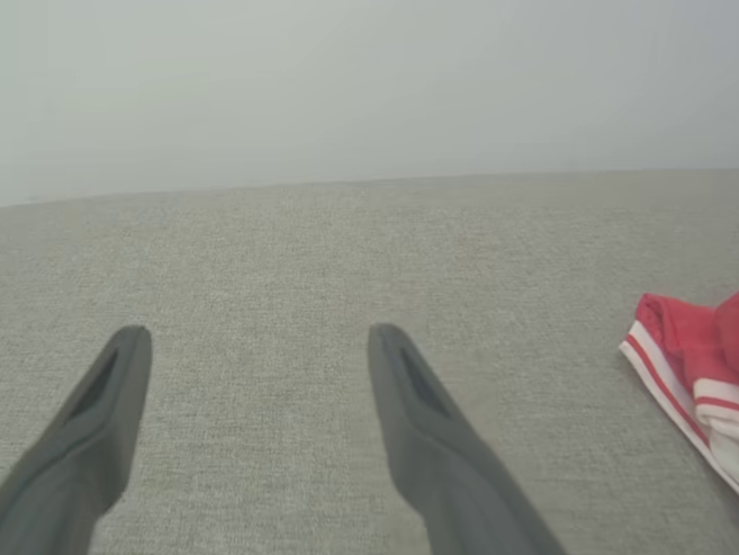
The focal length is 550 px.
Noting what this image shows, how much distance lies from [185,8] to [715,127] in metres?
0.587

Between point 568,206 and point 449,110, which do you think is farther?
point 449,110

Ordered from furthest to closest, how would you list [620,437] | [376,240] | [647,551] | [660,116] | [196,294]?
[660,116], [376,240], [196,294], [620,437], [647,551]

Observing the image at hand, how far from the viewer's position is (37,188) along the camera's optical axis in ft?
2.109

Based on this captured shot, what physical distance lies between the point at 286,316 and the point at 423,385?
0.211 metres

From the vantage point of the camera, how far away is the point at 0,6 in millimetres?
534

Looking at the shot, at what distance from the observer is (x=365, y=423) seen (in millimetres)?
236

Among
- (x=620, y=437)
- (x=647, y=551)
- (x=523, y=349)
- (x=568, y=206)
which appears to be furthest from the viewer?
(x=568, y=206)

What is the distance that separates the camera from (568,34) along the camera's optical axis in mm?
599

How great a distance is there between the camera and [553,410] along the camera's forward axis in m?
0.246

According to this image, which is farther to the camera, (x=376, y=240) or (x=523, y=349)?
(x=376, y=240)

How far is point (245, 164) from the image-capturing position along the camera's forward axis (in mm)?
641

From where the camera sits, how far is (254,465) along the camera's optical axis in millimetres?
216

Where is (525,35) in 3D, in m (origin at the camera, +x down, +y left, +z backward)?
(-0.245, -0.156, -0.595)

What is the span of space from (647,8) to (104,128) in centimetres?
58.7

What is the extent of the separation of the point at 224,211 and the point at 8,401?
228 mm

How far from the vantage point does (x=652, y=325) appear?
26.3cm

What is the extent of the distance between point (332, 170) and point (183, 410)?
0.455 meters

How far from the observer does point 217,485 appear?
208 millimetres

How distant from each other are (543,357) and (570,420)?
3.8cm

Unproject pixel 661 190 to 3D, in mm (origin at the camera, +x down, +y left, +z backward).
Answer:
(-63, -213, -441)

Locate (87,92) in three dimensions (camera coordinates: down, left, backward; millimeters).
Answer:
(-210, 316, -587)

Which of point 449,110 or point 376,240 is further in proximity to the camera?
point 449,110
